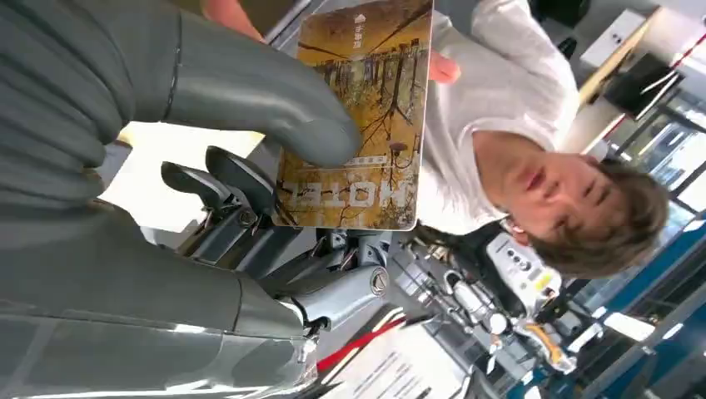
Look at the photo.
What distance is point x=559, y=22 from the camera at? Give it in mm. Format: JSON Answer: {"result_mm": 2492}
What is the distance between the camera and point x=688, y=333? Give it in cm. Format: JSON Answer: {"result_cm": 270.7}
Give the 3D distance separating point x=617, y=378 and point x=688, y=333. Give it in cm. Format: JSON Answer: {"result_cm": 62.7}
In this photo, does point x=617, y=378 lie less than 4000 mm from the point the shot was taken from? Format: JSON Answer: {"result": true}
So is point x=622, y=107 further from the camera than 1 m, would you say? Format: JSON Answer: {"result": true}
